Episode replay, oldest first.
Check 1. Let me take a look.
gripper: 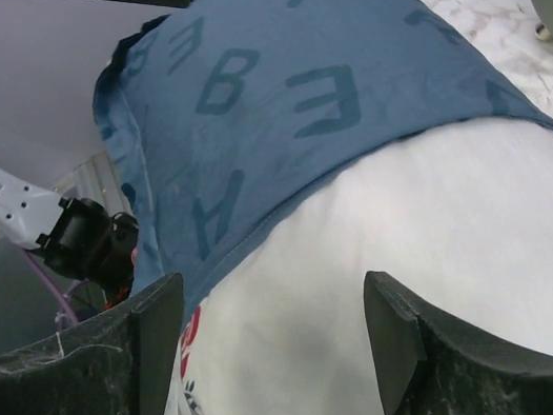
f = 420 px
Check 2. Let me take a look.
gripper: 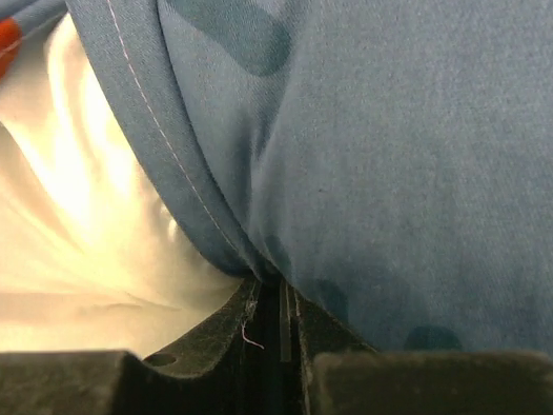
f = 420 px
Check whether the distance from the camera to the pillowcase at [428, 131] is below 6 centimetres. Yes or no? No.
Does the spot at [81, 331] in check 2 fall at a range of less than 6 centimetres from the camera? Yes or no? No.
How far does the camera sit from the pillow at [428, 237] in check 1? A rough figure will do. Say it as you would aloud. Nineteen centimetres.
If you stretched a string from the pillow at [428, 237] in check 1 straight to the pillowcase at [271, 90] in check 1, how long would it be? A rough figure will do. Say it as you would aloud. Fourteen centimetres.
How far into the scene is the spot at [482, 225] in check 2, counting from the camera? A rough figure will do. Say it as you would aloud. Eight centimetres.
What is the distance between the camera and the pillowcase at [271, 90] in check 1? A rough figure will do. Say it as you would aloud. Twenty-seven centimetres.
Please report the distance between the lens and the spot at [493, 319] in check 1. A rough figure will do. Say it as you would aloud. Seventeen centimetres.
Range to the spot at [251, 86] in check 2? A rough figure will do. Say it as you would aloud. Nine centimetres.
